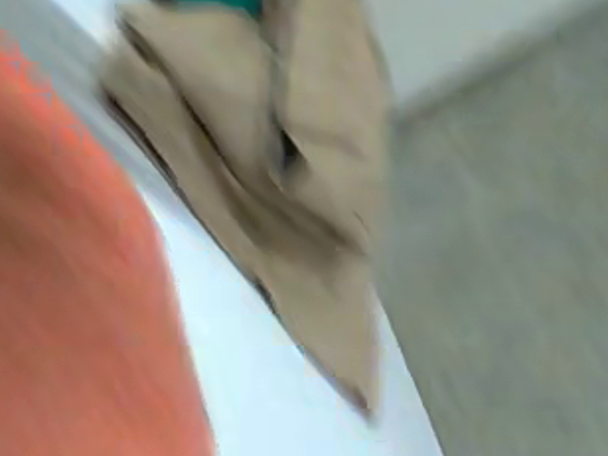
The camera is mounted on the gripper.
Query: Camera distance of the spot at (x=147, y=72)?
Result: 43.7 centimetres
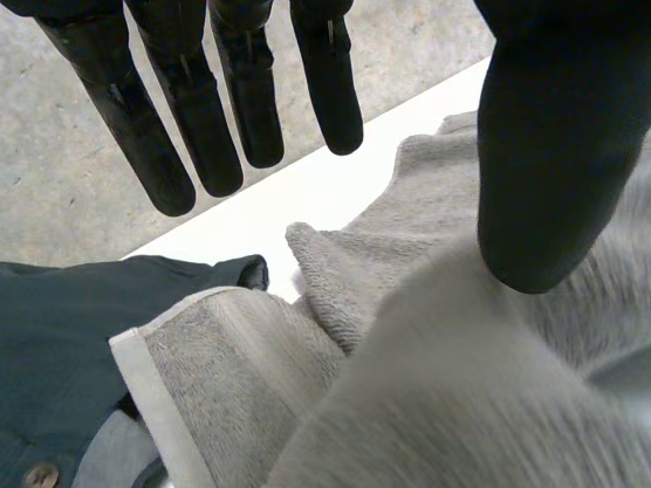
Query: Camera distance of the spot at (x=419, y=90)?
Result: 84.1 centimetres
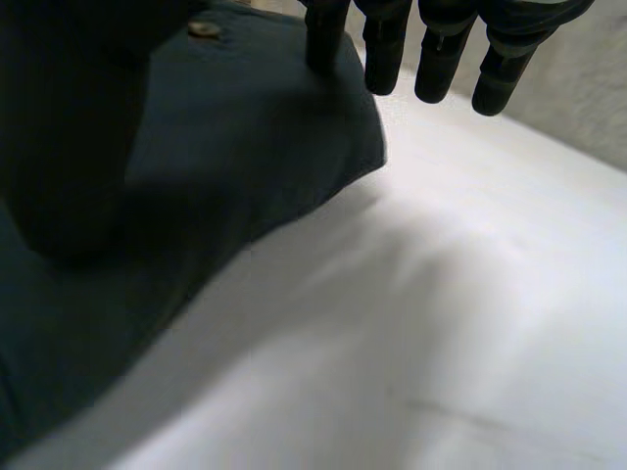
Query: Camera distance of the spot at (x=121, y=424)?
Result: 11.8 centimetres
